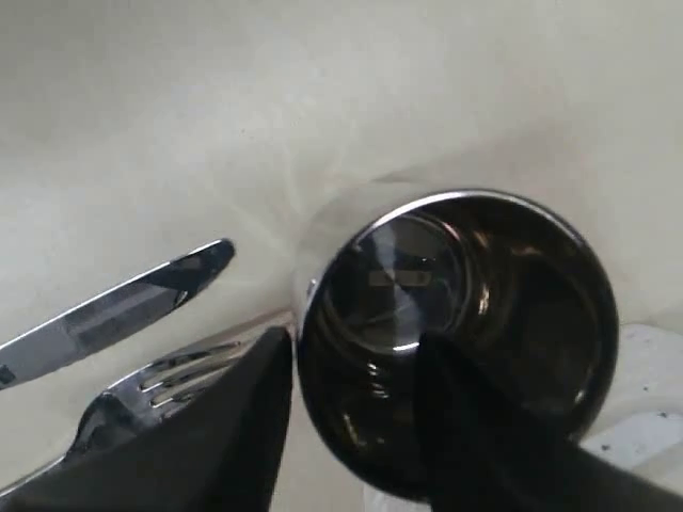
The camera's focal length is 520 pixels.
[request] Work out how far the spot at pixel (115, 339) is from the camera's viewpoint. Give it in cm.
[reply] 17.9cm.
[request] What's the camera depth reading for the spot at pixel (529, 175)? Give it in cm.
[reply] 18.8cm.
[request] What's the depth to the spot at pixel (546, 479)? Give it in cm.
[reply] 6.2cm.
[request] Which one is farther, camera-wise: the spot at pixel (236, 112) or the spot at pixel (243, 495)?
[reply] The spot at pixel (236, 112).
